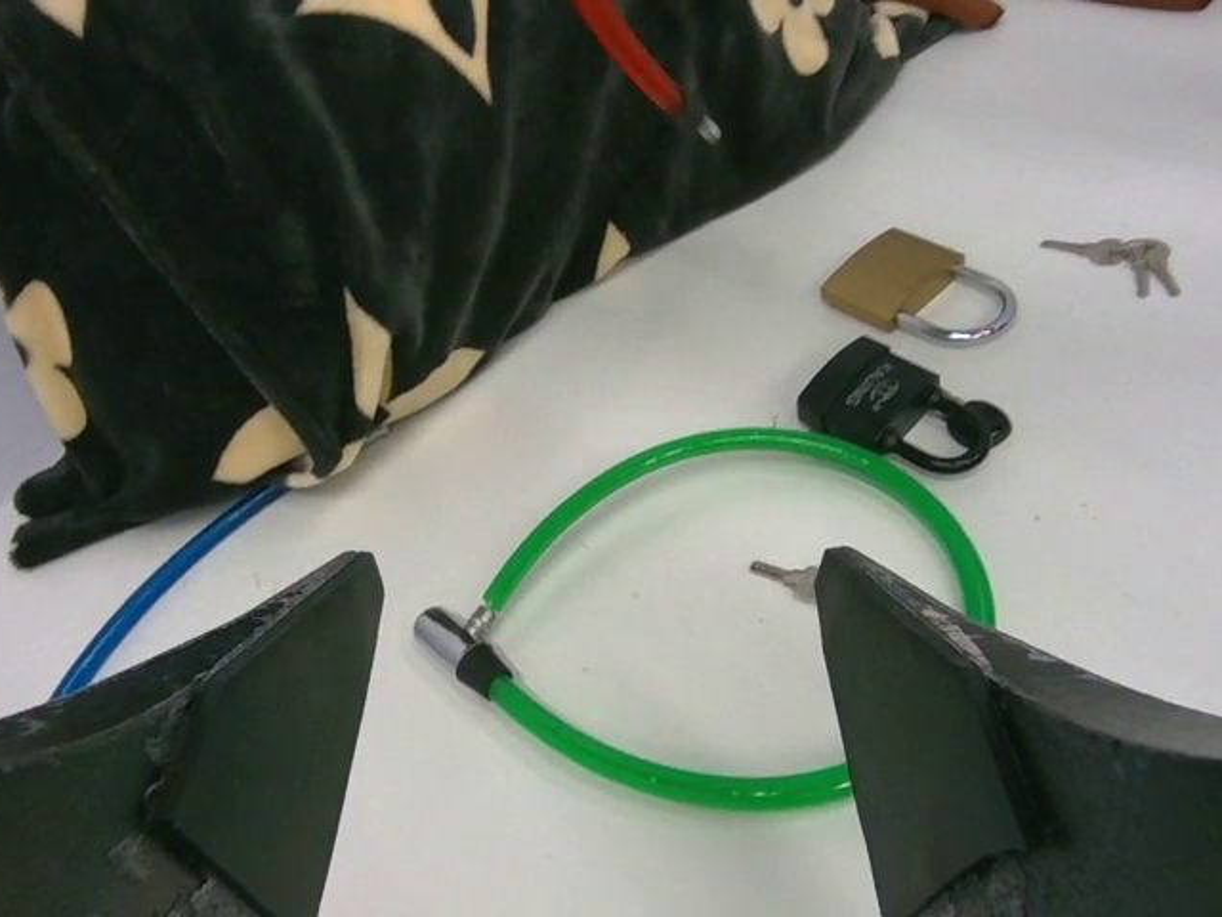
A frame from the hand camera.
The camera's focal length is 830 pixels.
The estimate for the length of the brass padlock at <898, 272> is 10cm.
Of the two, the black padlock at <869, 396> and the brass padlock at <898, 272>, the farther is the brass padlock.
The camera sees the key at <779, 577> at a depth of 38cm.
